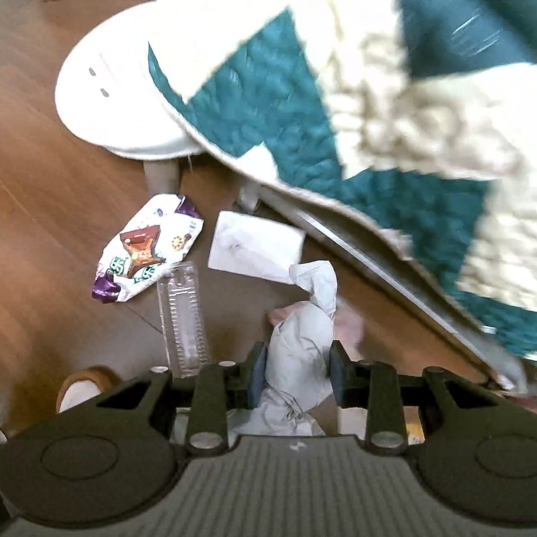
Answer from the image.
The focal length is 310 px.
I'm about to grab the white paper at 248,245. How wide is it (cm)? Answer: In reality, the white paper at 248,245 is 8.2 centimeters wide.
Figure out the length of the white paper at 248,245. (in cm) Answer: The longest measurement of the white paper at 248,245 is around 12.5 centimeters.
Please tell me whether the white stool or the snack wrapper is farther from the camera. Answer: As for the white stool and the snack wrapper, the farther away is the snack wrapper.
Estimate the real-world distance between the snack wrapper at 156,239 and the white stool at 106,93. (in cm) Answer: Going straight from the snack wrapper at 156,239 to the white stool at 106,93 covers 20.1 centimeters.
